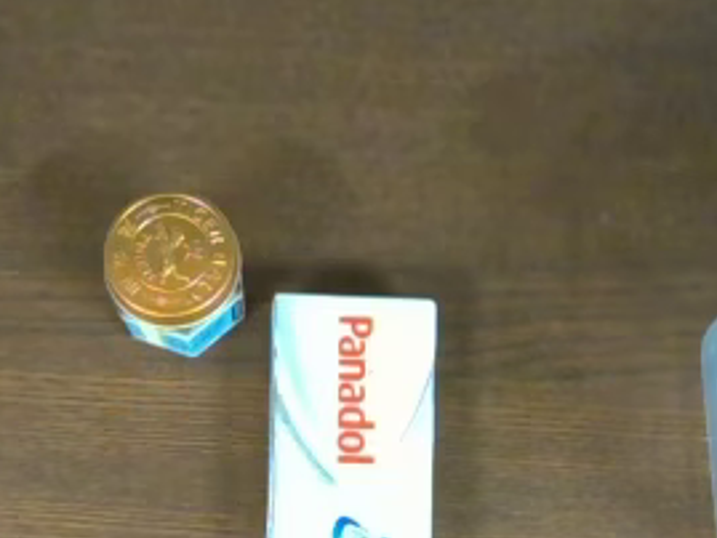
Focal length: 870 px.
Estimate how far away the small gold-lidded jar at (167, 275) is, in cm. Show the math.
Actual size ~ 3.9 cm
Edges: (105, 275), (241, 275)
Size in pixels = 241 - 105 = 136 px
Distance = focal length * actual size / size in pixels = 870 * 3.9 / 136 = 24.9 cm
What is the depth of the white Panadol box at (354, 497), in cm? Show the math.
Actual size ~ 4.8 cm
Edges: (270, 496), (430, 499)
Size in pixels = sqrt((430 - 270)**2 + (499 - 496)**2) = 160 px
Distance = focal length * actual size / size in pixels = 870 * 4.8 / 160 = 26.1 cm
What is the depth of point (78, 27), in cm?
31.9
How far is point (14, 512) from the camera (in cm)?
28.5
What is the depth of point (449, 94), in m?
0.315
